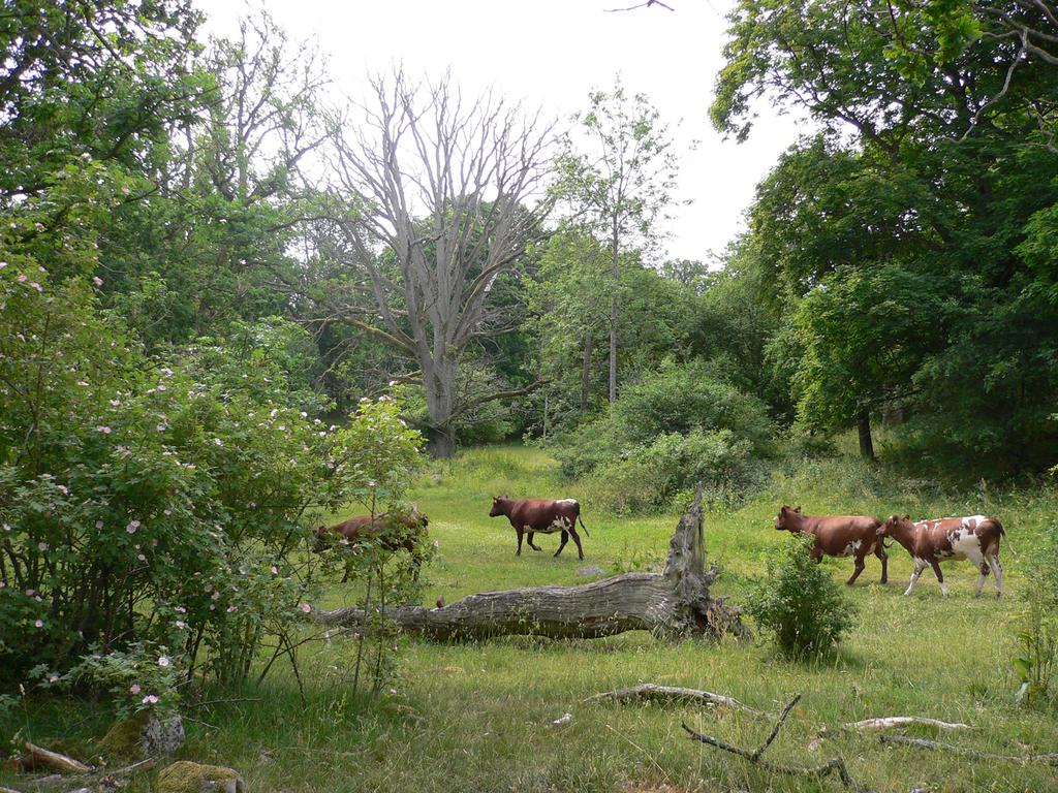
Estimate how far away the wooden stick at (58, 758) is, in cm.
394.5
